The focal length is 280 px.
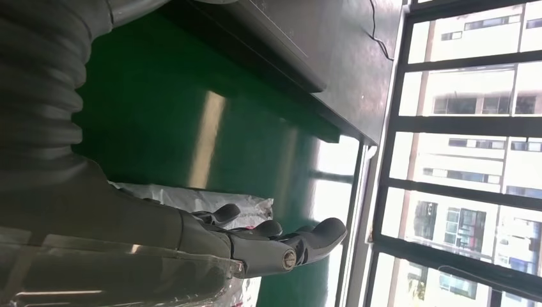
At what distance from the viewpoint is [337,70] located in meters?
0.452

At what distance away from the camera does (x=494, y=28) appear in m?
2.099

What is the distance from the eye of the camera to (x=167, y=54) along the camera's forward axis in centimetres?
28.9

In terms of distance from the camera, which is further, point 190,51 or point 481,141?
point 481,141

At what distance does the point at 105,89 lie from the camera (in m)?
0.247

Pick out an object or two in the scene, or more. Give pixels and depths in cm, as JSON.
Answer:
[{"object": "conveyor belt", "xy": [192, 128], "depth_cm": 32.4}]

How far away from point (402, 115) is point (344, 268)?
2161 mm

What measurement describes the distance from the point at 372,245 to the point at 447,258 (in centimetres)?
57.4

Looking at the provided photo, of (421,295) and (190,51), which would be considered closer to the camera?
(190,51)

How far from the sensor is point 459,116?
87.31 inches

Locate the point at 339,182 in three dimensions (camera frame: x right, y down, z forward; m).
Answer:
(0.161, 0.060, 0.641)

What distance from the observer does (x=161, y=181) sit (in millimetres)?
300

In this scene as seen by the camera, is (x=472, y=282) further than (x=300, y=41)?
Yes

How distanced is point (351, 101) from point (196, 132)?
1.002ft

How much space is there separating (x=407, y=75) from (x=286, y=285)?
2.537 metres

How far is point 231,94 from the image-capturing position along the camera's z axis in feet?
1.193

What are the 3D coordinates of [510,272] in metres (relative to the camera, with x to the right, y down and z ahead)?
(1.670, 0.800, 1.894)

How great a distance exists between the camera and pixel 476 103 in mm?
2158
